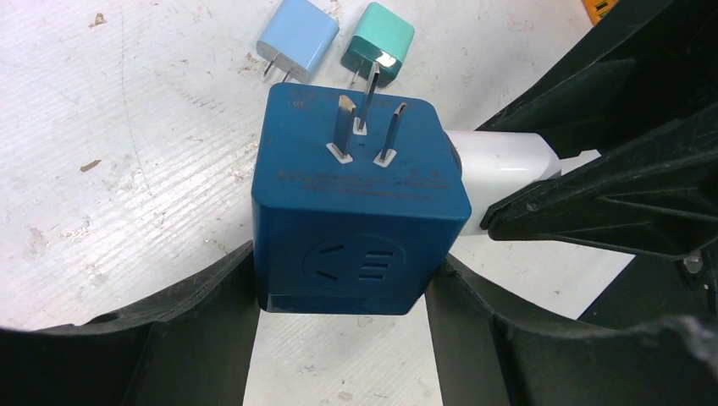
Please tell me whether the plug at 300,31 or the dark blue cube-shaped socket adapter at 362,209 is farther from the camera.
The plug.
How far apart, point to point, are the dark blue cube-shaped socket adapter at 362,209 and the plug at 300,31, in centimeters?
19.5 cm.
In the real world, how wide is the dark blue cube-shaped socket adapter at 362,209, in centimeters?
5.7 cm.
